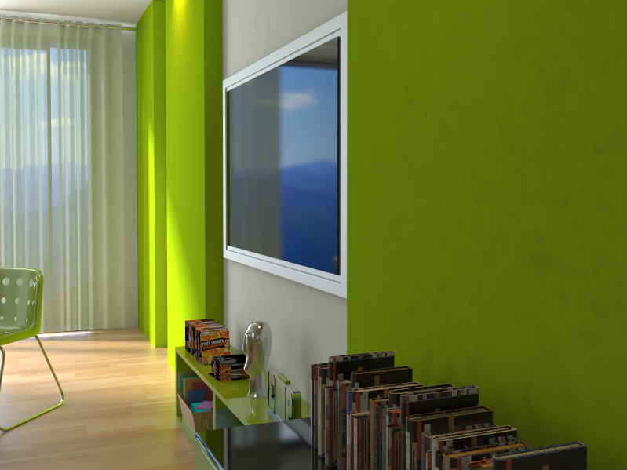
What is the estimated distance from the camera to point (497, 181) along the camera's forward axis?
1430 millimetres

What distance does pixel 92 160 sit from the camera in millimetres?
5754

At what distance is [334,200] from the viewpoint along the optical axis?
7.70 ft

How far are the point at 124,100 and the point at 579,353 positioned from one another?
5.35 meters

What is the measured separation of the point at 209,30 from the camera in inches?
146

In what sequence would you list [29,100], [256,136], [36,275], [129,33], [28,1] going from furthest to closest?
[129,33] → [29,100] → [28,1] → [36,275] → [256,136]

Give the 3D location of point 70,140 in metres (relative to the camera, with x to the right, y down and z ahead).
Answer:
(-2.01, -0.78, 5.67)

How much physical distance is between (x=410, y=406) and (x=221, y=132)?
2.71 meters

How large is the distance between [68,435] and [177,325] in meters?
1.21

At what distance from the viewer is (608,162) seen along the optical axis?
45.7 inches

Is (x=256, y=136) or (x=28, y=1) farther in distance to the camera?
(x=28, y=1)

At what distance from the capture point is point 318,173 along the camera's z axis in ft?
8.09

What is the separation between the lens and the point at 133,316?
610 centimetres

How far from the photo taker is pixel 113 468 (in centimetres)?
301

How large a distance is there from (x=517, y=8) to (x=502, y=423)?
829 mm

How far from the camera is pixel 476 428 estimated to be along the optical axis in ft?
4.21

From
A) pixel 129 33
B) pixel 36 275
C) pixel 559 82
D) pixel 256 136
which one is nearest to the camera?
pixel 559 82

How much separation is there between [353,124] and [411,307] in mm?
591

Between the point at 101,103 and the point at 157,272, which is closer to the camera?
the point at 157,272

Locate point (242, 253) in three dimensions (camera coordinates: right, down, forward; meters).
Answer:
(-0.35, 0.09, 3.38)

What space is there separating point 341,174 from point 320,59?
45cm

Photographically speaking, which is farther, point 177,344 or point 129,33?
point 129,33

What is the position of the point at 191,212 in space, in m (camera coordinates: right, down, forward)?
(-0.72, -0.13, 4.07)
